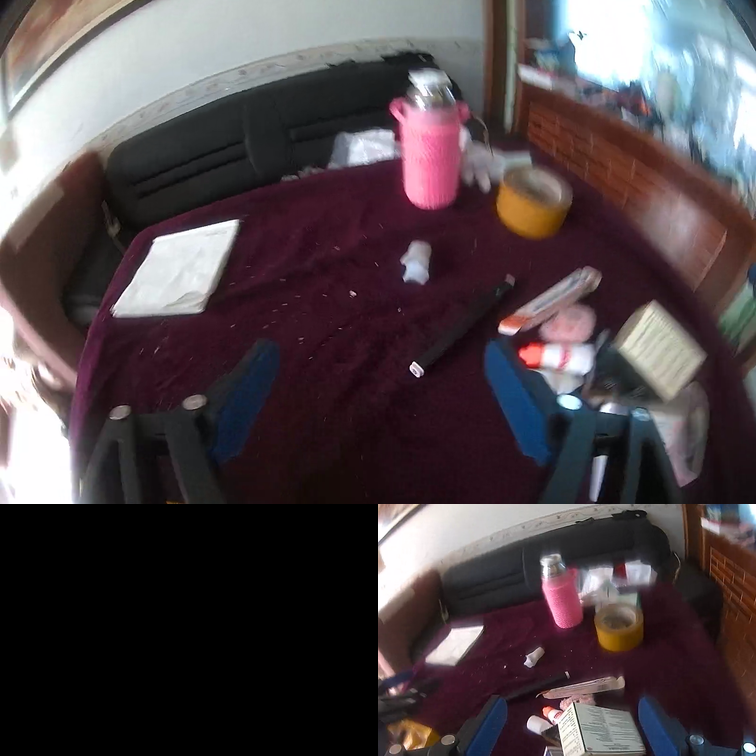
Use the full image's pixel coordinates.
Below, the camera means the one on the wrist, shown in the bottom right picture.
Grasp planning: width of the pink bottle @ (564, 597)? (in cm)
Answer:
About 7.9 centimeters.
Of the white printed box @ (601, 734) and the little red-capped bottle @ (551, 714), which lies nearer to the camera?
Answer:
The white printed box.
